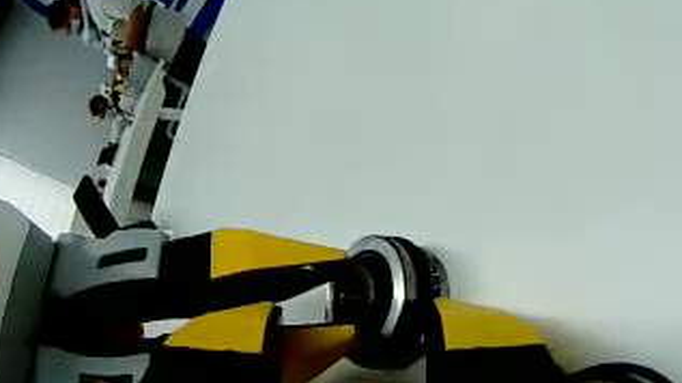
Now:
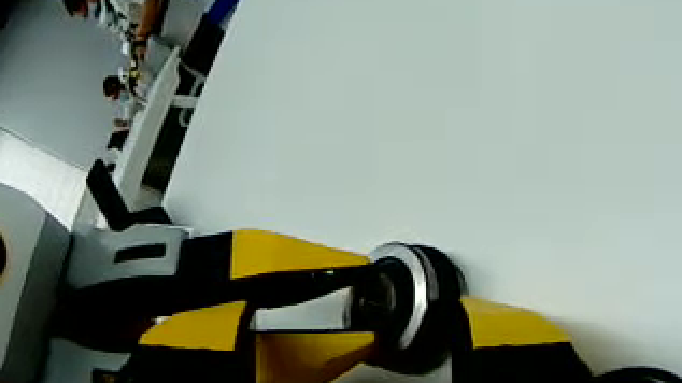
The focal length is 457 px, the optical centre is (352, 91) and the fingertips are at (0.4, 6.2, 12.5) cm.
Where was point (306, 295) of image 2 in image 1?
[289, 292]
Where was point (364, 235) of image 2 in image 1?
[344, 234]
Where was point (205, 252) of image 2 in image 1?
[185, 253]
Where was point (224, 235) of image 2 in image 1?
[204, 235]
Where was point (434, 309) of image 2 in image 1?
[410, 306]
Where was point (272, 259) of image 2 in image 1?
[251, 256]
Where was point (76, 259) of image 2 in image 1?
[61, 266]
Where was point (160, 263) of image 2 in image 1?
[142, 266]
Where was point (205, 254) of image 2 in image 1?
[185, 255]
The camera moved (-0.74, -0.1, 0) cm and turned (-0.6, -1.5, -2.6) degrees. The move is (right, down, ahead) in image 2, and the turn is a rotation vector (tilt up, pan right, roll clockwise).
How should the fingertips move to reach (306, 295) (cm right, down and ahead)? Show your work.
Match in image 1: (289, 292)
Lens distortion: too large to triangulate
Estimated depth ≈ 14.4 cm
Right of the camera ≈ -1.6 cm
Down from the camera ≈ 7.0 cm
Offset = (right, down, depth) - fingertips = (-1.6, 7.0, 14.4) - (0.4, 6.2, 12.5) = (-2.0, 0.8, 1.9) cm
Between the fingers? no
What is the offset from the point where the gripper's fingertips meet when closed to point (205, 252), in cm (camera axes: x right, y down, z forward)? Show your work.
Match in image 1: (185, 253)
Lens distortion: too large to triangulate
Estimated depth ≈ 15.2 cm
Right of the camera ≈ -5.3 cm
Down from the camera ≈ 5.9 cm
Offset = (right, down, depth) - fingertips = (-5.3, 5.9, 15.2) - (0.4, 6.2, 12.5) = (-5.7, -0.3, 2.7) cm
Between the fingers? no
